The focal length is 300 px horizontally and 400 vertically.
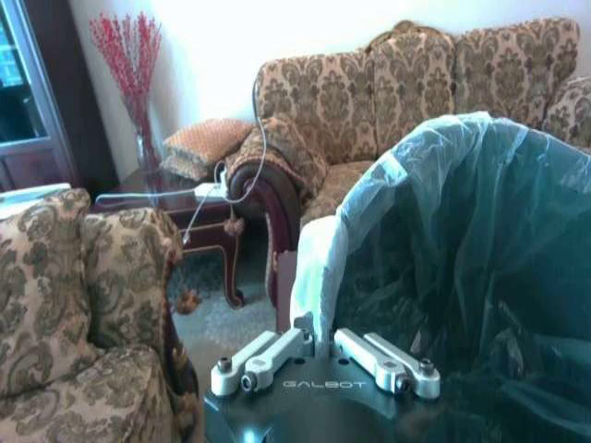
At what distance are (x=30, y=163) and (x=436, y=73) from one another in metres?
2.545

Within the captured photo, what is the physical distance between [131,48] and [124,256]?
1.537 meters

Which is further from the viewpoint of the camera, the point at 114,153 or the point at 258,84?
the point at 114,153

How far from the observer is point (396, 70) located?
1864 mm

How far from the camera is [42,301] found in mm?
790

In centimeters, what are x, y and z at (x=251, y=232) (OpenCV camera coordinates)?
(-25.1, 2.7, 151.9)

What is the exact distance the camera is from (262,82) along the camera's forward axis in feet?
6.097

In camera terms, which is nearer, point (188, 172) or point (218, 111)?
point (188, 172)

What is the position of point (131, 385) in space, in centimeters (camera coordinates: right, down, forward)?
(-43.7, 31.0, 76.4)

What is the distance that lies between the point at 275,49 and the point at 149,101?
3.110 feet

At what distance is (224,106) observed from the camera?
216.4 cm

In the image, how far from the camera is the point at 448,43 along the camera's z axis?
183.6cm

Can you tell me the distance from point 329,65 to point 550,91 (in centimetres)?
136.2

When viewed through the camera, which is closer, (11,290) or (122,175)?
(11,290)

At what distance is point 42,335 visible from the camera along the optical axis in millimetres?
776

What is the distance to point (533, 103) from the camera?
1843 mm

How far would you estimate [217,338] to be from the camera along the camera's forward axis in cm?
149.2
